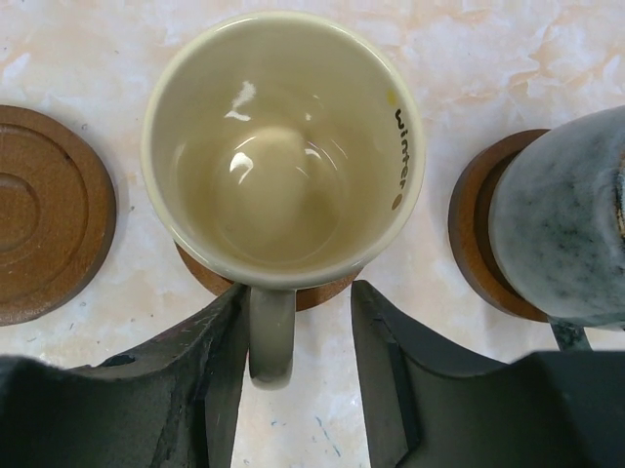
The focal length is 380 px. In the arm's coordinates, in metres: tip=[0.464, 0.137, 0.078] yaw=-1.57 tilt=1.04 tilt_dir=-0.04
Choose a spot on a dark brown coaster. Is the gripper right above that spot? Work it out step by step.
Dark brown coaster: at (309, 297)
Going straight down, the gripper lands at: (302, 288)
Gap right in the image ≈ 0.007 m
Gap up in the image ≈ -0.003 m
Image right, in the arm's axes = (cos(yaw), sin(yaw)) = (cos(-1.57), sin(-1.57)) = (0.001, -1.000)
Image up, in the arm's axes = (-sin(yaw), cos(yaw)) = (1.000, 0.001)
Move = gap right × image right + gap up × image up = 0.007 × (0.001, -1.000) + (-0.003) × (1.000, 0.001) = (-0.003, -0.007) m
Target = tip + move = (0.464, 0.137) + (-0.003, -0.007) = (0.461, 0.130) m
Length of the move = √((-0.003)² + (-0.007)²) = 0.008 m
Lined up (within 0.02 m)? 0.008 < 0.02, so yes
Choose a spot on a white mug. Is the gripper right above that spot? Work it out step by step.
White mug: at (283, 143)
Going straight down, the gripper lands at: (302, 288)
Gap right in the image ≈ -0.008 m
Gap up in the image ≈ 0.058 m
Image right, in the arm's axes = (cos(yaw), sin(yaw)) = (cos(-1.57), sin(-1.57)) = (0.001, -1.000)
Image up, in the arm's axes = (-sin(yaw), cos(yaw)) = (1.000, 0.001)
Move = gap right × image right + gap up × image up = -0.008 × (0.001, -1.000) + 0.058 × (1.000, 0.001) = (0.058, 0.008) m
Target = tip + move = (0.464, 0.137) + (0.058, 0.008) = (0.522, 0.145) m
Length of the move = √(0.058² + 0.008²) = 0.059 m
Lined up (within 0.02 m)? 0.059 ≥ 0.02, so no
